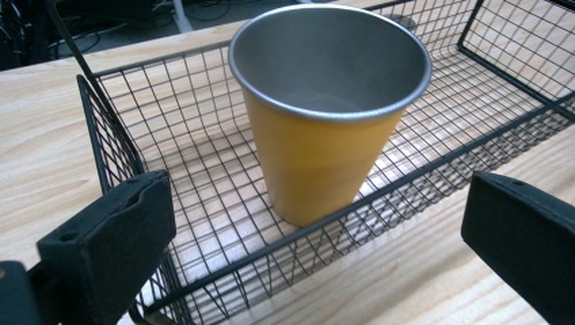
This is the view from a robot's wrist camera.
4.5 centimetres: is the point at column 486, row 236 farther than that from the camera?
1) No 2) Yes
2) Yes
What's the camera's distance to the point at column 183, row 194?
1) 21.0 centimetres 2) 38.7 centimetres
1) 21.0 centimetres
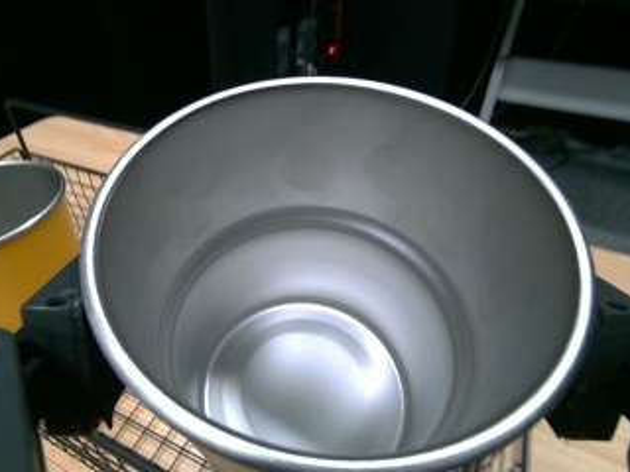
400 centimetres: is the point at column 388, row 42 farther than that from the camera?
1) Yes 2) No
2) No
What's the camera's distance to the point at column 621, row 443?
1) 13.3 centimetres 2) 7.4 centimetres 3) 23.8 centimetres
3) 23.8 centimetres
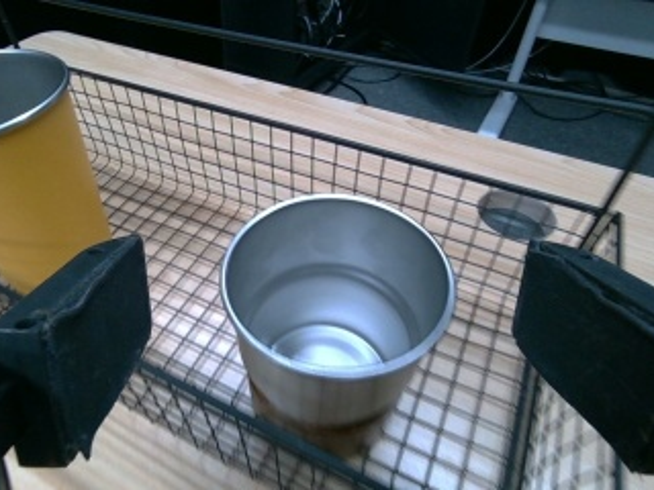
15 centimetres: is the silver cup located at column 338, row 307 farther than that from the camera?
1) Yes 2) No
1) Yes
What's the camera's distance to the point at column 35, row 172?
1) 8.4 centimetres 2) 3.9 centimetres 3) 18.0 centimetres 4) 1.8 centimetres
3) 18.0 centimetres
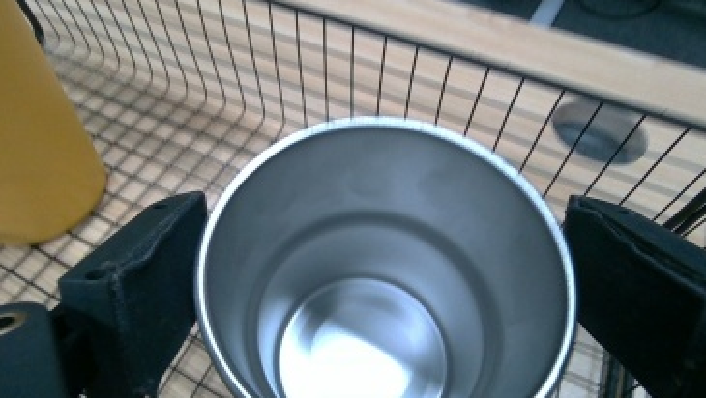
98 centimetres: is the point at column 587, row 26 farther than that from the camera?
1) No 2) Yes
2) Yes
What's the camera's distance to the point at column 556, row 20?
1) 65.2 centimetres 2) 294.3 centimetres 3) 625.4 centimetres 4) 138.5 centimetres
4) 138.5 centimetres
